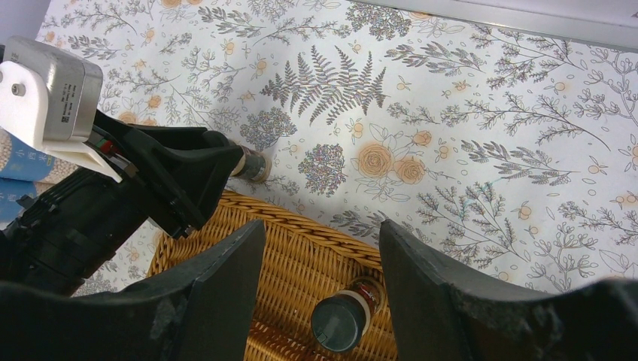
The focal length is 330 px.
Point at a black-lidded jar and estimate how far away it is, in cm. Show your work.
Location: (344, 312)
Endpoints: (327, 298), (369, 326)
Apparent size = sqrt((369 - 327)**2 + (326 - 298)**2) = 50 px
Real size ~ 3.8 cm
Depth = focal length * real size / apparent size = 330 * 3.8 / 50 = 25.1 cm
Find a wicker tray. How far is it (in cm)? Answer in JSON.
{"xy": [315, 259], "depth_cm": 36.3}
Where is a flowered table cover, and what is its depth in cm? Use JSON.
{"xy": [442, 124], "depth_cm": 35.6}
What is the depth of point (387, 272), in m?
0.13
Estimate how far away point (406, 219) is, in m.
0.35
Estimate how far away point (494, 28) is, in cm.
35.4
